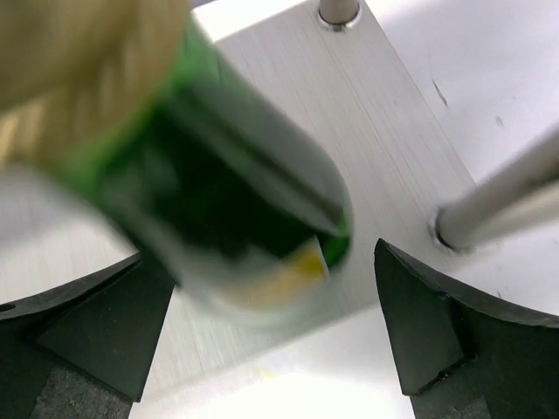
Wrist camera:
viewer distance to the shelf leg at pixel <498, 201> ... 5.1 inches
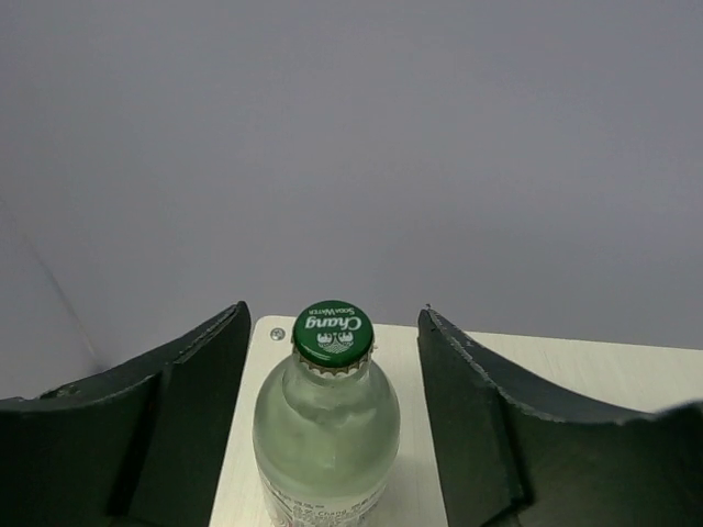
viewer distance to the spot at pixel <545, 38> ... 12.1 inches
